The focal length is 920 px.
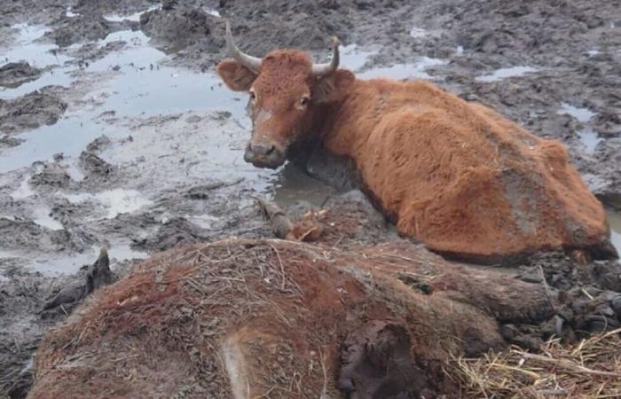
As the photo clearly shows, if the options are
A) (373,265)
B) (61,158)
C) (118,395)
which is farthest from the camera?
(61,158)

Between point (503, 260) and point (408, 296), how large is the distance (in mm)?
1735

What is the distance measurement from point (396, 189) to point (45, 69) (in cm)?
804

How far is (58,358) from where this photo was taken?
4.82 metres

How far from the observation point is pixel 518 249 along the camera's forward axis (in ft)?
22.4

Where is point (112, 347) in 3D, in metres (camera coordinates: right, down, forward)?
(-1.02, 0.76, 4.72)

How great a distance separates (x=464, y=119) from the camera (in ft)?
25.1

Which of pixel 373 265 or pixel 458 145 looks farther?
pixel 458 145

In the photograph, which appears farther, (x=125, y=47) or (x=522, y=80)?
(x=125, y=47)

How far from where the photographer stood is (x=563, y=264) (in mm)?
6664

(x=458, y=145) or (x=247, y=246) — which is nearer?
(x=247, y=246)

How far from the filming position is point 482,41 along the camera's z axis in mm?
13336

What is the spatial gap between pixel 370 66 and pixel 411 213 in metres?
5.80

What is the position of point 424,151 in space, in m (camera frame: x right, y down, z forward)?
(0.94, -0.40, 7.64)

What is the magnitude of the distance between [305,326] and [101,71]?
980cm

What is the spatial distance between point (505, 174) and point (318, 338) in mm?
2715

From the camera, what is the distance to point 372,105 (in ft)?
29.0

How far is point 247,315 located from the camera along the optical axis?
15.8 ft

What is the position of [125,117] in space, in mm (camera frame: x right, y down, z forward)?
(-2370, -1052, 11812)

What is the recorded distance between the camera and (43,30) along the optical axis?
1625cm

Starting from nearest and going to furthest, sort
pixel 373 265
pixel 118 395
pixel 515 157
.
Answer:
pixel 118 395, pixel 373 265, pixel 515 157

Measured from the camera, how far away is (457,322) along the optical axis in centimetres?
552

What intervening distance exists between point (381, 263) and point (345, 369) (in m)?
1.39
